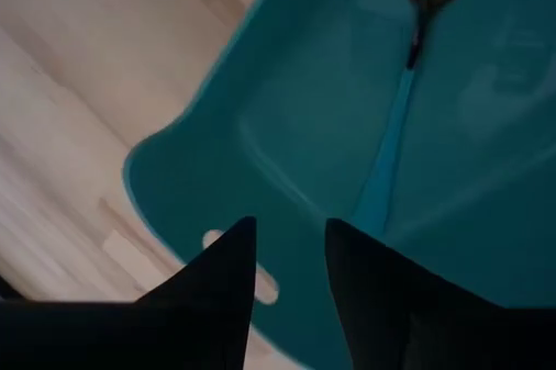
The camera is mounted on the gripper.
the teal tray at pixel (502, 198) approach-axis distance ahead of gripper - 2 inches.
